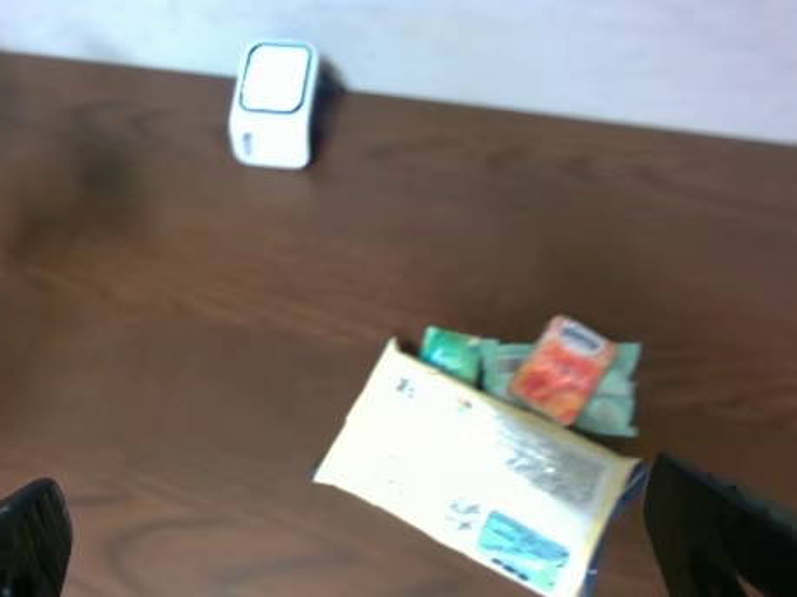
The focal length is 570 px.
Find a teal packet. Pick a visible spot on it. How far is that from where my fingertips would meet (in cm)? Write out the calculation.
Where the fingertips would meet: pixel (341, 516), depth ≈ 9.5 cm
Teal packet: pixel (448, 349), depth ≈ 49.5 cm
Forward = object depth - fingertip depth = 49.5 - 9.5 = 40.0 cm
Right of the fingertips ≈ 9.4 cm
Down from the fingertips ≈ 0.0 cm
Distance = sqrt(forward^2 + right^2 + down^2) = sqrt(40.0^2 + 9.4^2 + 0.0^2) = 41.1 cm
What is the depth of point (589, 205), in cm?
60.0
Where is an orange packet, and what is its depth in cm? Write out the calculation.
Location: (558, 379)
Edge pixels: (538, 408), (588, 329)
Apparent size = sqrt((588 - 538)^2 + (408 - 329)^2) = 93 px
Real size ≈ 7.4 cm
Distance from the camera = focal length * real size / apparent size = 570 * 7.4 / 93 = 45.4 cm
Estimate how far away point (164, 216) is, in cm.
63.1
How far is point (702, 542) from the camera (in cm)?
7.9
